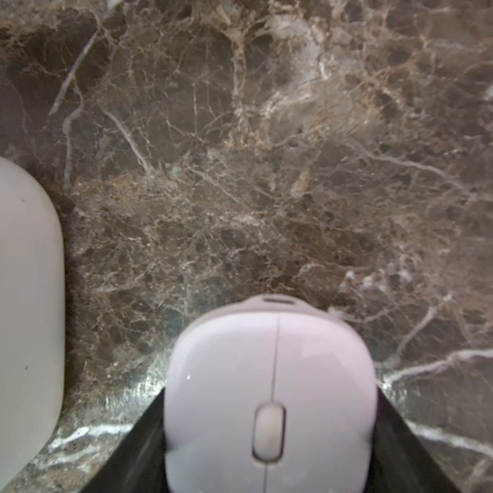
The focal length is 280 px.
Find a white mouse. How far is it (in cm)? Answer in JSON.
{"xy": [271, 400], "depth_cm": 7.2}
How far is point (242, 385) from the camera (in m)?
0.072
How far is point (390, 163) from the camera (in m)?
0.120
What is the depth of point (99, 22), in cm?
13.5
